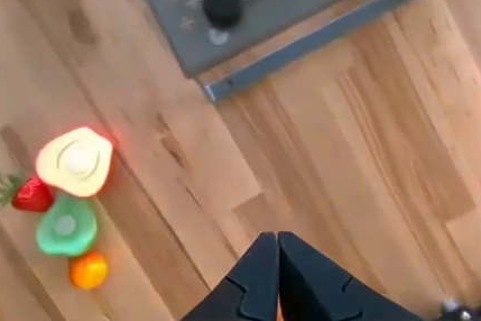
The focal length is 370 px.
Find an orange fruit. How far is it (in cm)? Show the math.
Pixel: (89, 265)
Edge pixels: (89, 251), (89, 289)
Size in pixels = 289 - 251 = 38 px
Real size ≈ 3.2 cm
Distance = focal length × real size / size in pixels = 370 × 3.2 / 38 = 31.2 cm
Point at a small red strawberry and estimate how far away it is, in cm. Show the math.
Pixel: (27, 193)
Edge pixels: (21, 209), (25, 180)
Size in pixels = √((25 - 21)² + (209 - 180)²) = 29 px
Real size ≈ 2.4 cm
Distance = focal length × real size / size in pixels = 370 × 2.4 / 29 = 30.6 cm
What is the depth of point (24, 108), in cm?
31.7
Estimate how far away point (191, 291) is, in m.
0.34
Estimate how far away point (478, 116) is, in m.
0.33
